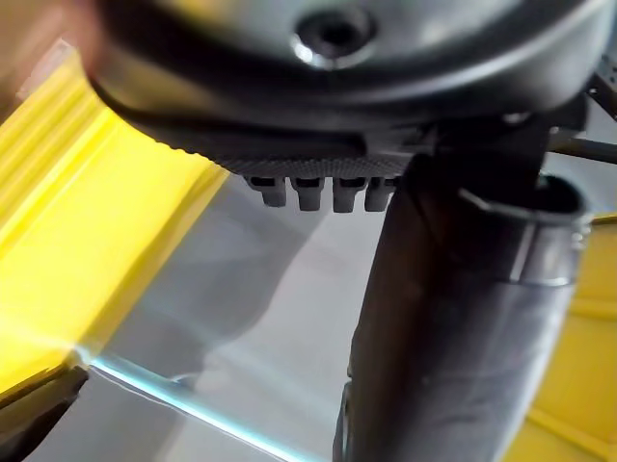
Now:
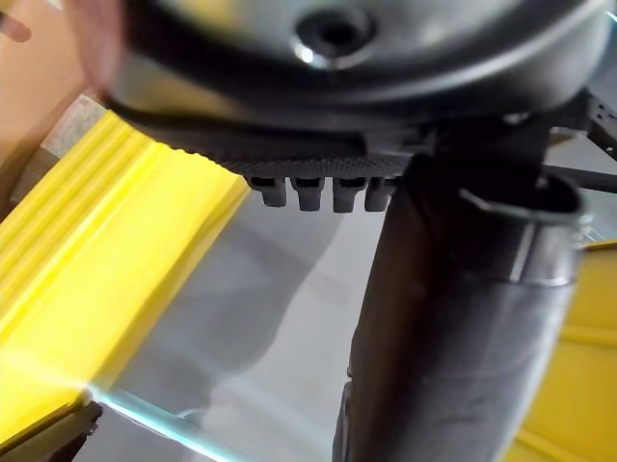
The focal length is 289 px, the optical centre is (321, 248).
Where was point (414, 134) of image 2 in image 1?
on the gripper
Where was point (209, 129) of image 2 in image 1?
on the gripper
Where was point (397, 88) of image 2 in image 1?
on the gripper
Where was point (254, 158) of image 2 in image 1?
on the gripper
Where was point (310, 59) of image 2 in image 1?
moved
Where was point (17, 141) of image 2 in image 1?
out of view
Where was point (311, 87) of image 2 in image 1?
on the gripper
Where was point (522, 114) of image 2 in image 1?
on the gripper
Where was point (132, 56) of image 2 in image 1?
on the gripper
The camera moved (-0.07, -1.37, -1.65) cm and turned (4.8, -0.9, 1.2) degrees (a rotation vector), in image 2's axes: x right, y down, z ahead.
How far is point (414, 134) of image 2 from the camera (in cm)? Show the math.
In image 1: it moves with the camera, so can't triangulate
Estimated depth ≈ 5.1 cm
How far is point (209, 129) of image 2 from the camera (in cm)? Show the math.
In image 1: it moves with the camera, so can't triangulate
Estimated depth ≈ 5.3 cm
